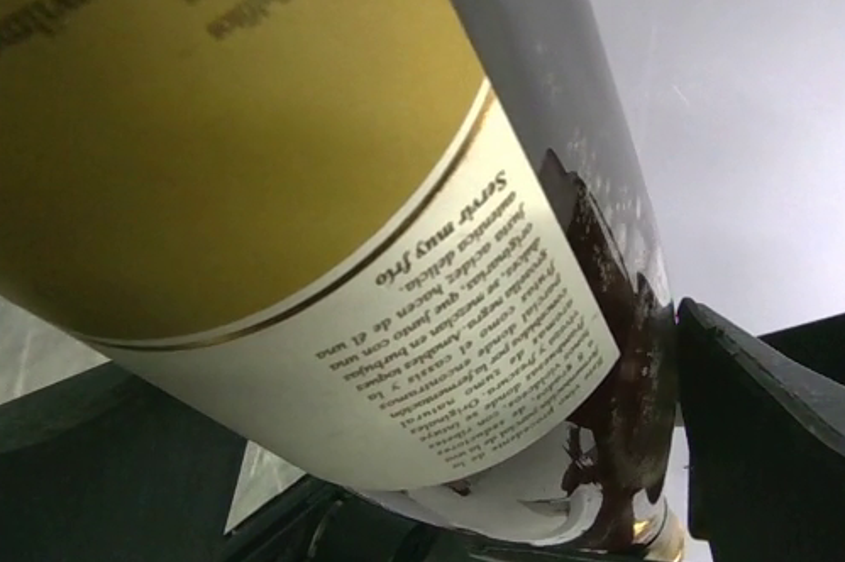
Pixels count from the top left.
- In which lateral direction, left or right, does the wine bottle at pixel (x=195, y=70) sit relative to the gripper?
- left
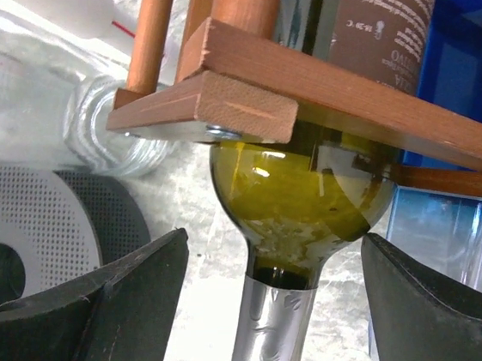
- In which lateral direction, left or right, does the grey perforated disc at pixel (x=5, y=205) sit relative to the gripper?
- left
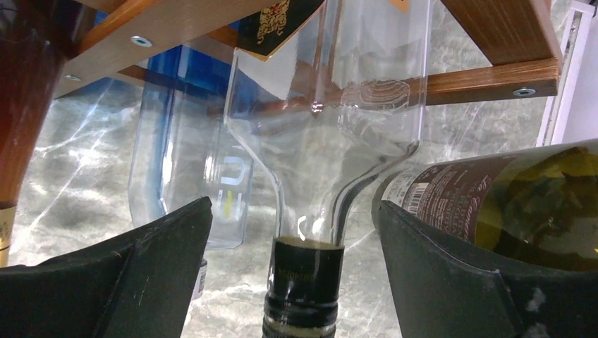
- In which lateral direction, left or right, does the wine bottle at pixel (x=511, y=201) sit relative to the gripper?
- right
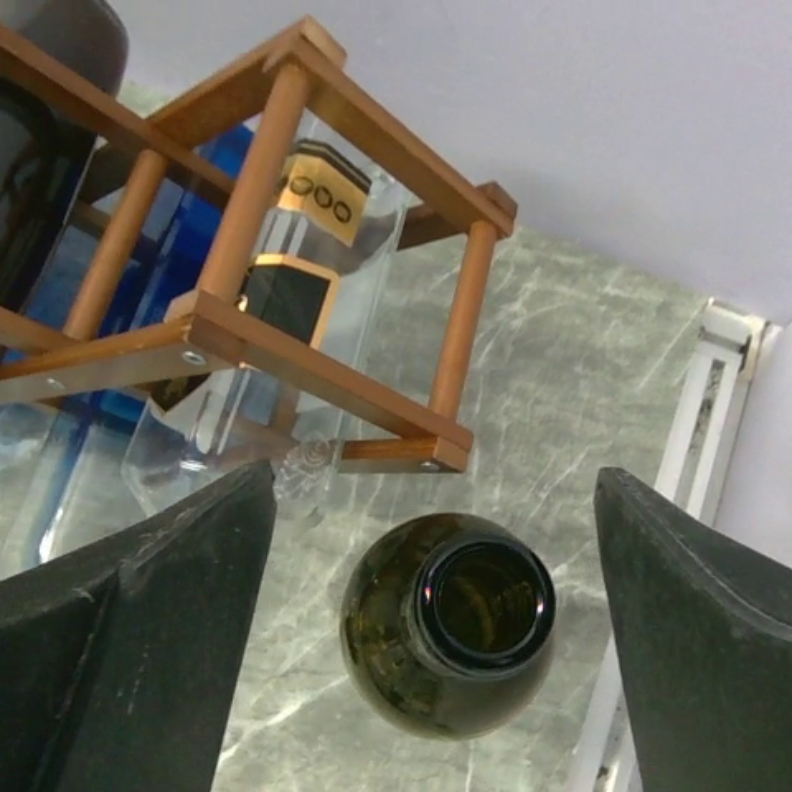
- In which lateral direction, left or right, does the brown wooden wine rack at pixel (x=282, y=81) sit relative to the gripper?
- left
